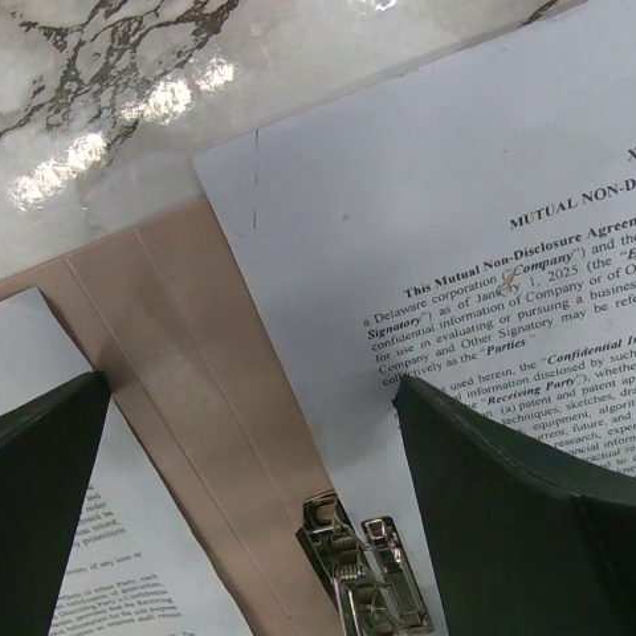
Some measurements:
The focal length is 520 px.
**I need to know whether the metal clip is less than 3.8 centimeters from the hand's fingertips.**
No.

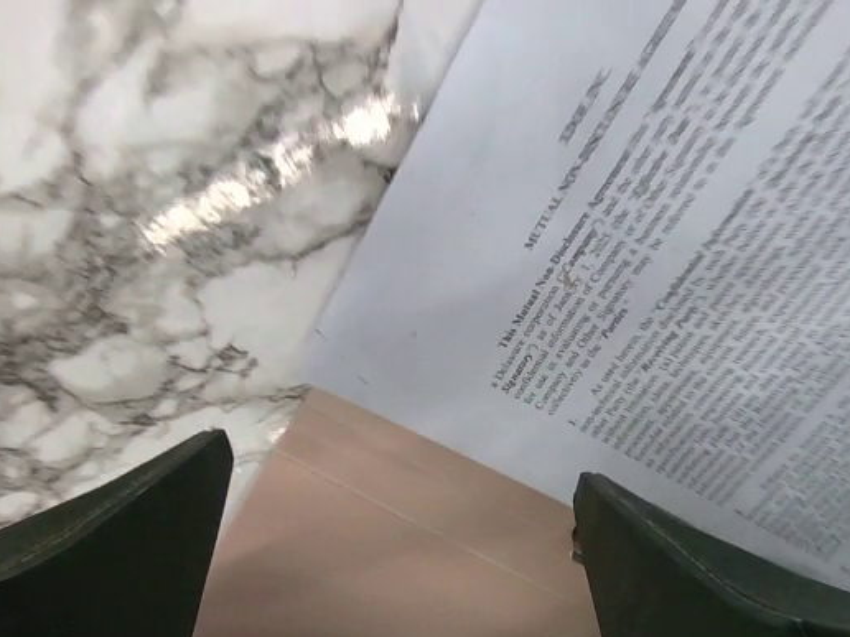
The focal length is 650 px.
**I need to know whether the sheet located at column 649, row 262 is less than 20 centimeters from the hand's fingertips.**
Yes.

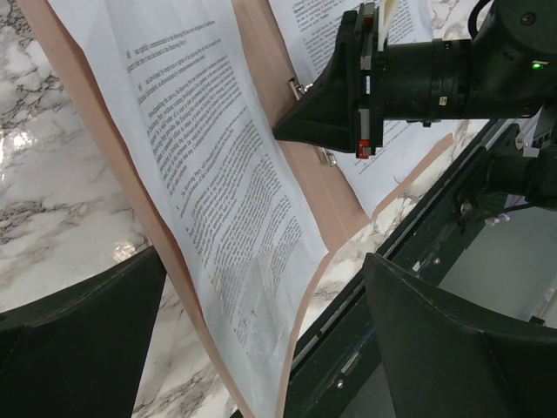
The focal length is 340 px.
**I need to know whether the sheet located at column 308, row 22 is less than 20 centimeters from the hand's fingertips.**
No.

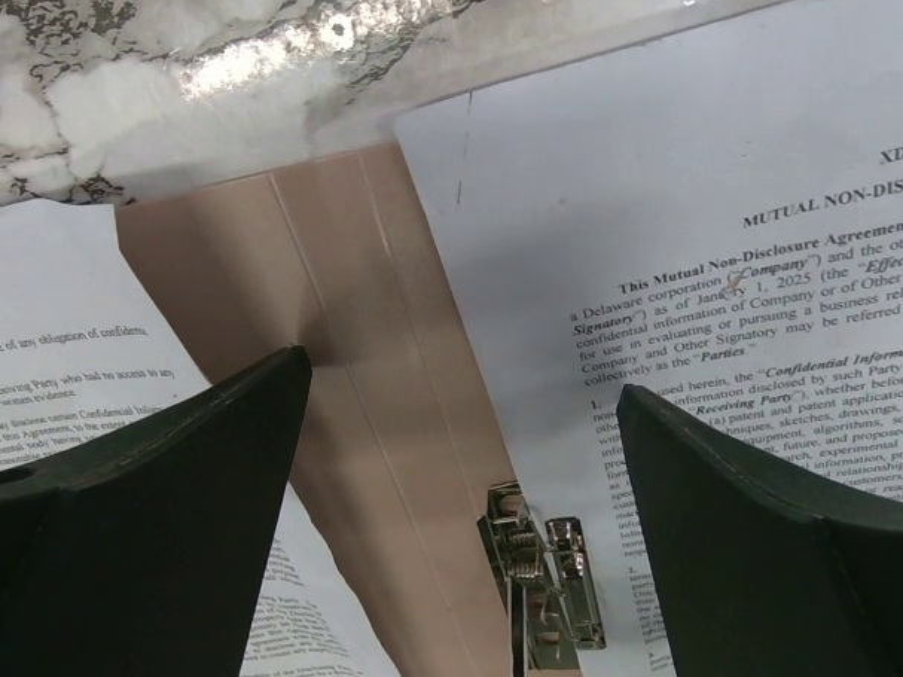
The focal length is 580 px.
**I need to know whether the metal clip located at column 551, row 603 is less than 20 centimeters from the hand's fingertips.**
Yes.

